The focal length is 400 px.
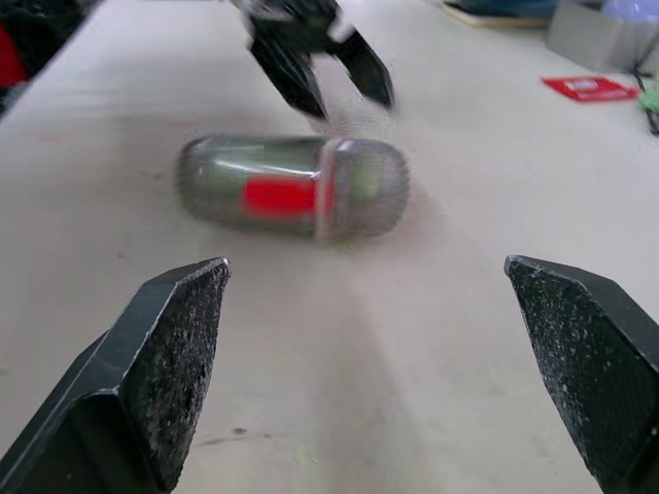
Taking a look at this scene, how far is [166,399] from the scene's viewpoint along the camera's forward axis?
67 millimetres

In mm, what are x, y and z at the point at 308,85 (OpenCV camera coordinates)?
(-15, -104, 263)

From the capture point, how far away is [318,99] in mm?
267

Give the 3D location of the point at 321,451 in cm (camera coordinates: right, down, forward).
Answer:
(-0.3, 6.6, 12.8)

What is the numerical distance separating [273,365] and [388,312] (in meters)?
0.05

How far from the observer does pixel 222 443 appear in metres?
0.13

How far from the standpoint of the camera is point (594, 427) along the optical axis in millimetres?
69

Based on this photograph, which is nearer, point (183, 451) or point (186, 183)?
point (183, 451)

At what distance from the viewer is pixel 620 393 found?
6.3 centimetres

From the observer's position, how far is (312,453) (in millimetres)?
127

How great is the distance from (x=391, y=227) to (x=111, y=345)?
15.7 centimetres

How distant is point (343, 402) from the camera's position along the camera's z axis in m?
0.14

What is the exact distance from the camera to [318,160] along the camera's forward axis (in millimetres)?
186

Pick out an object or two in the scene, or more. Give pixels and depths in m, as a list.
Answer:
- soap case [293, 186]: 0.186 m

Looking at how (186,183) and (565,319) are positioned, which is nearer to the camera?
(565,319)

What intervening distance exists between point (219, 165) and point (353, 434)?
134mm

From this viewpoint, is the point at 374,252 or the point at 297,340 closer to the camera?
the point at 297,340

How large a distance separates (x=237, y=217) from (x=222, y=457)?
11.5 cm
